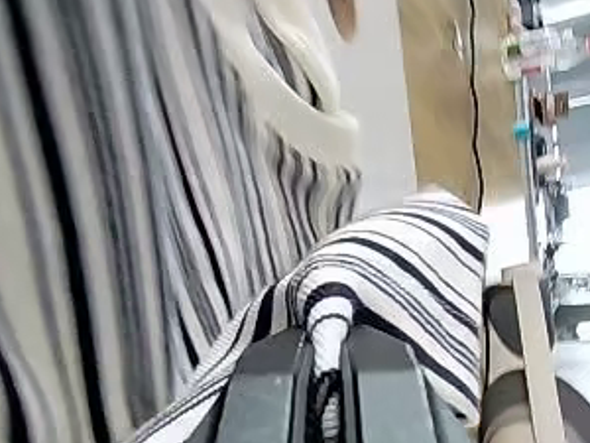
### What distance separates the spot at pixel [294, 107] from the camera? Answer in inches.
8.0 inches

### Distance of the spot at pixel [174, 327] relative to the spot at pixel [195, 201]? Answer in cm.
3.3 centimetres

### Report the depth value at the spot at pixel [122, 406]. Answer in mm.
115 millimetres

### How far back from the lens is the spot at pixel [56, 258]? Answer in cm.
10.8 centimetres

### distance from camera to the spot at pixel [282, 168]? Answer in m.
0.199 metres

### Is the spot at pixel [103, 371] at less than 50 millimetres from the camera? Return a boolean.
False

